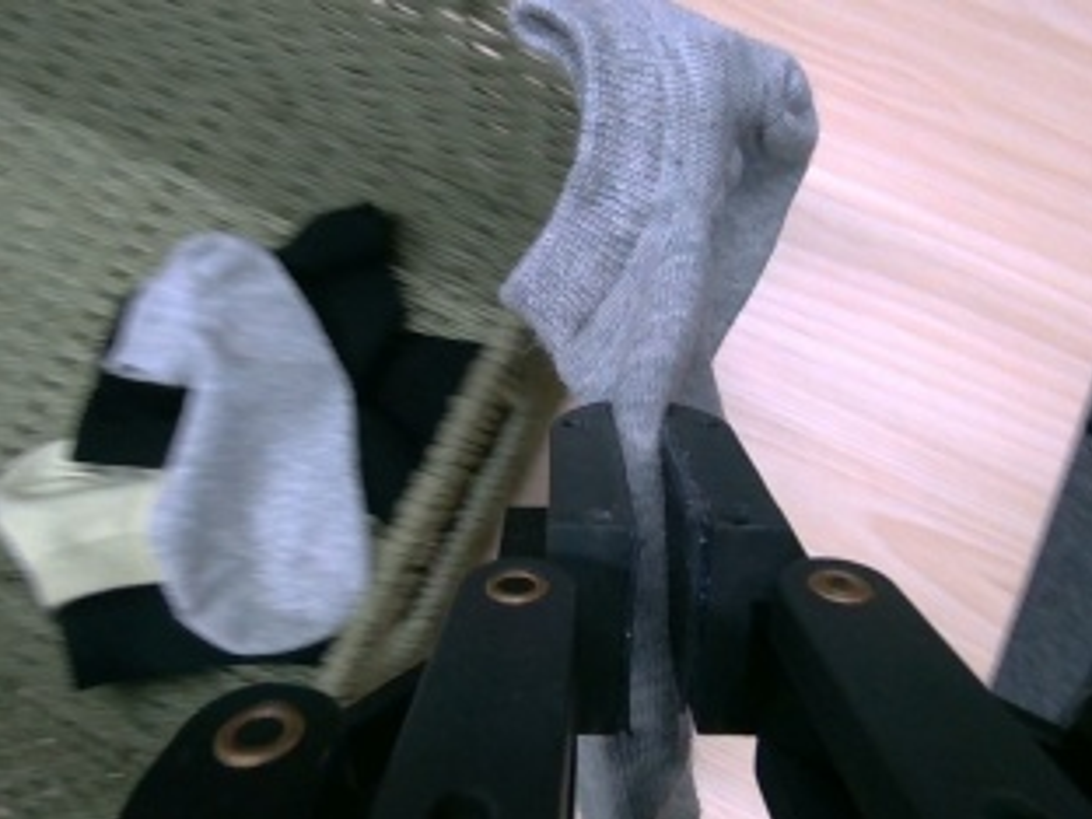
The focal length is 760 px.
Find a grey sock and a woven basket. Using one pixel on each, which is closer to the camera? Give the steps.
Grey sock: pixel (260, 533), depth ≈ 25.0 cm
Woven basket: pixel (57, 131), depth ≈ 32.2 cm
Comparison: 25.0 < 32.2
Answer: grey sock
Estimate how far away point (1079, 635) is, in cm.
88.6
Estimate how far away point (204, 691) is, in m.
0.27
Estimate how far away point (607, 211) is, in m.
0.12
